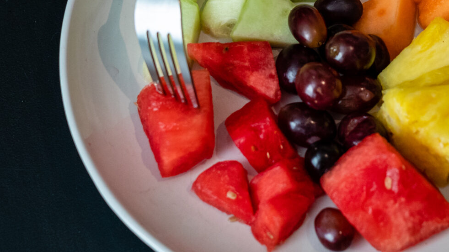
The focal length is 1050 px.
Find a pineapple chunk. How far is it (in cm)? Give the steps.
Location: (428, 126)
Endpoints: (413, 88), (448, 181)
Apparent size = sqrt((448 - 413)^2 + (181 - 88)^2) = 99 px
True size: about 4.5 cm
Depth = focal length * true size / apparent size = 1050 * 4.5 / 99 = 47.7 cm
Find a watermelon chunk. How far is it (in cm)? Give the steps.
Location: (386, 197)
Endpoints: (339, 161), (435, 233)
Apparent size = sqrt((435 - 339)^2 + (233 - 161)^2) = 120 px
True size: about 5.4 cm
Depth = focal length * true size / apparent size = 1050 * 5.4 / 120 = 47.2 cm
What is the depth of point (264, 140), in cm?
50.0
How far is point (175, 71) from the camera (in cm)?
51.5
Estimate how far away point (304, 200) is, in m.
0.485
